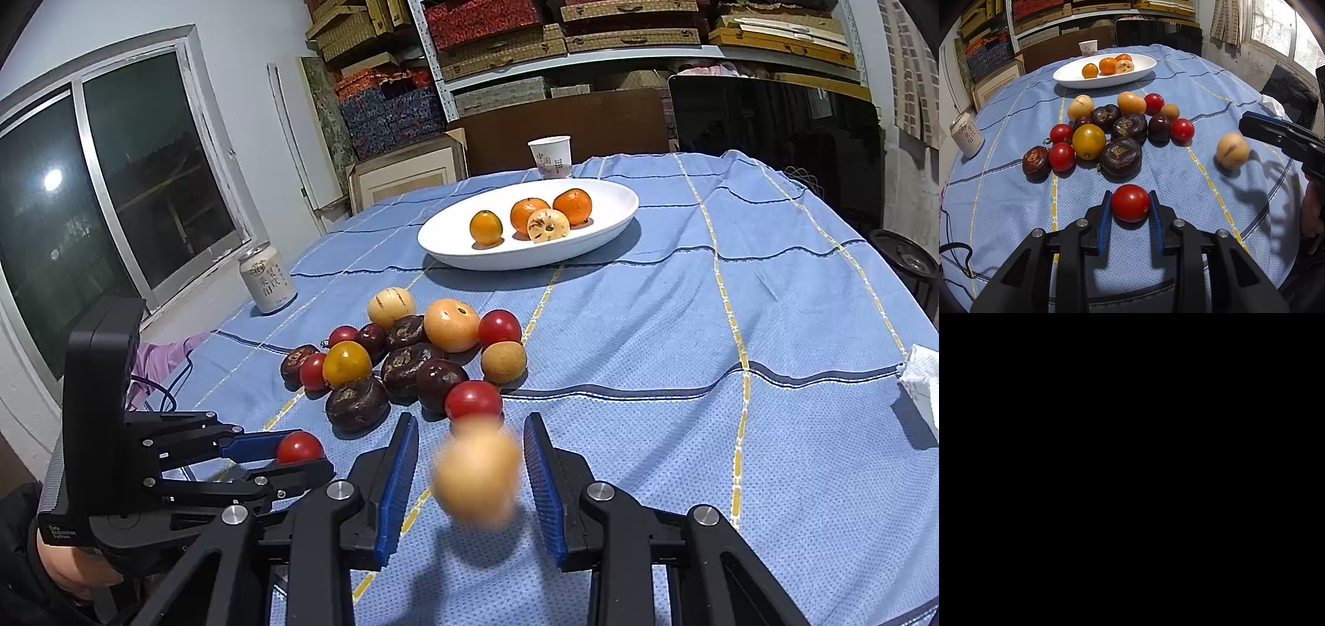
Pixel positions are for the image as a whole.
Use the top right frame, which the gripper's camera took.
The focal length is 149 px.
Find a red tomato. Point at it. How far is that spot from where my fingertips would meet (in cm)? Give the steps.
Where the fingertips would meet: at (1129, 197), depth ≈ 13.1 cm
Red tomato: at (1130, 202), depth ≈ 10.0 cm
Forward = object depth − fingertip depth = 10.0 − 13.1 = -3.1 cm
Right of the fingertips ≈ 0.1 cm
Down from the fingertips ≈ -0.4 cm
Total distance = √(forward² + right² + down²) = √((-3.1)² + 0.1² + (-0.4)²) = 3.1 cm
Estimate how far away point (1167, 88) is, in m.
0.272
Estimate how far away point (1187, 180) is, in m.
0.141
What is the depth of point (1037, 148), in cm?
14.9
